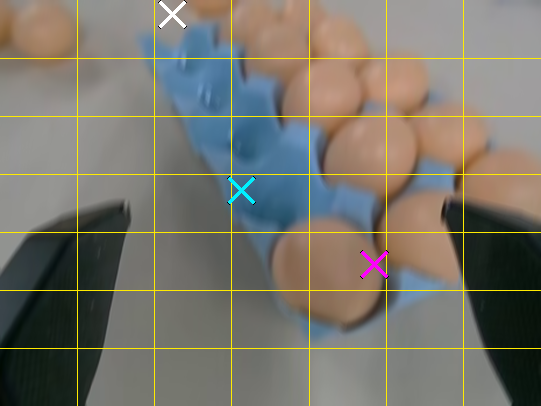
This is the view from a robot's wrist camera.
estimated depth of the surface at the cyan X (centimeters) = 21.7
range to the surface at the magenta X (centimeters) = 18.2
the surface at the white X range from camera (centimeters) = 39.0
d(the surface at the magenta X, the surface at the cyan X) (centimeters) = 7.1
